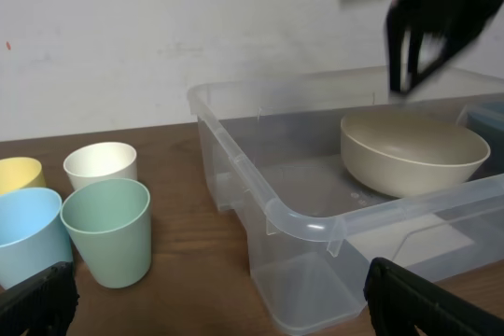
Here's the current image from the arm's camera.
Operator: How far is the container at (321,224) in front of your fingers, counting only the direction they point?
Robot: 63mm or so.
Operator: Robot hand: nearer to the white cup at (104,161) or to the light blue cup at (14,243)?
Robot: Closest is the light blue cup.
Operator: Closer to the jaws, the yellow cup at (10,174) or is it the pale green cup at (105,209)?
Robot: My pick is the pale green cup.
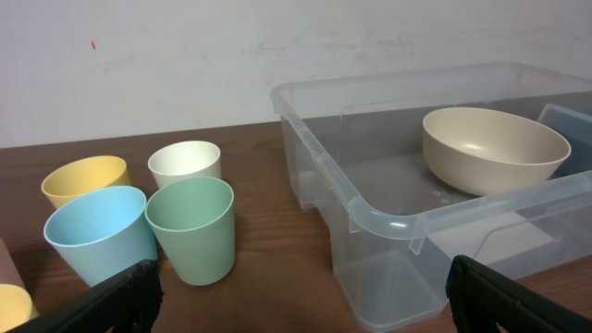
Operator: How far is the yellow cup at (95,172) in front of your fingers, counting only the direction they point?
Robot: 228mm or so.
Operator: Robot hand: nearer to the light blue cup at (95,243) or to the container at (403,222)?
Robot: Closest is the container.
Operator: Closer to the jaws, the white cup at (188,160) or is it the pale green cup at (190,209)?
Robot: My pick is the pale green cup.
